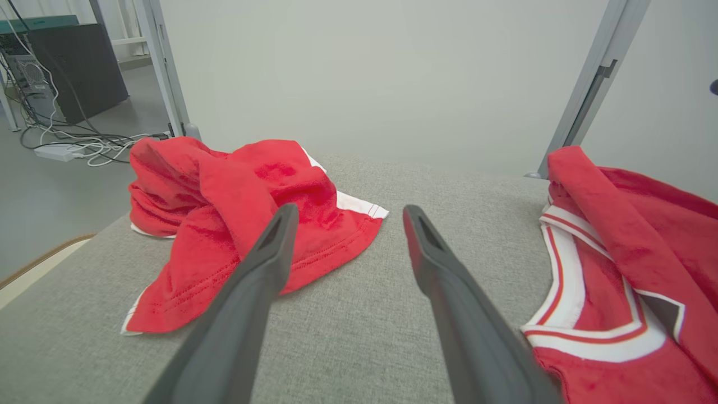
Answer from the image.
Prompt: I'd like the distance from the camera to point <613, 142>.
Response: 22.3 inches

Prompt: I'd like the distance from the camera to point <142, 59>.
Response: 101.8 inches

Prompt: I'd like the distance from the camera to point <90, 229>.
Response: 30.5 inches

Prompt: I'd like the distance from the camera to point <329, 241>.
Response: 8.8 inches

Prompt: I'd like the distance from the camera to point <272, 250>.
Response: 3.2 inches

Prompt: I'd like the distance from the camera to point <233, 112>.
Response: 30.0 inches

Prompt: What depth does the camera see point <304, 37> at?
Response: 23.9 inches

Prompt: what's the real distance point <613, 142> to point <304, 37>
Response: 28.2 inches

